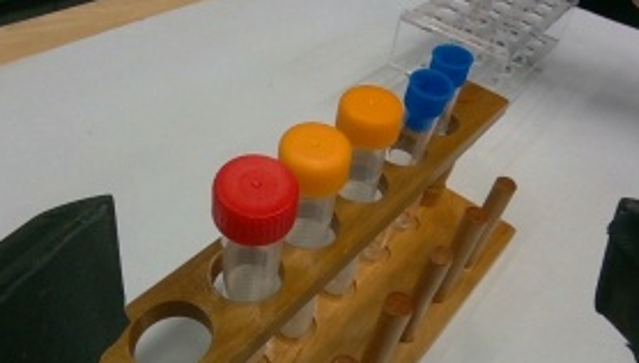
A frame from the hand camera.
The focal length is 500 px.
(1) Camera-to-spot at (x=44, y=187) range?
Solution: 0.287 m.
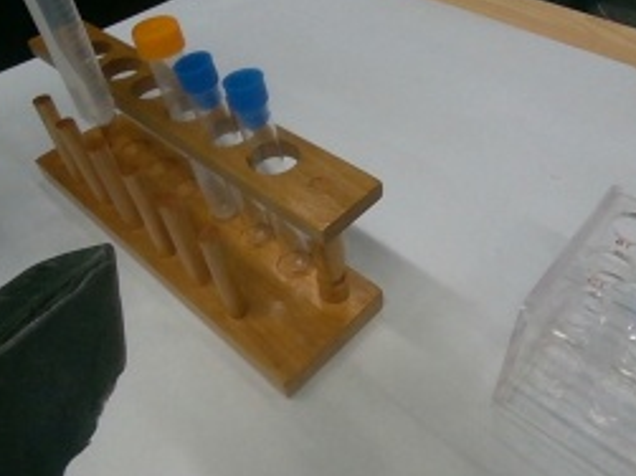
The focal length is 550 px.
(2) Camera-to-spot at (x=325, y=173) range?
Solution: 0.224 m.
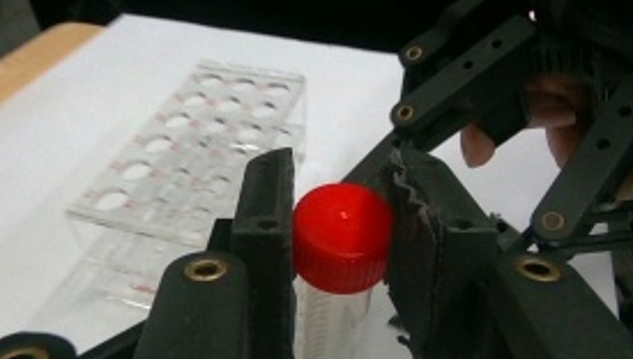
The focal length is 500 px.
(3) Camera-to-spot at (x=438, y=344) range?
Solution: 0.078 m.
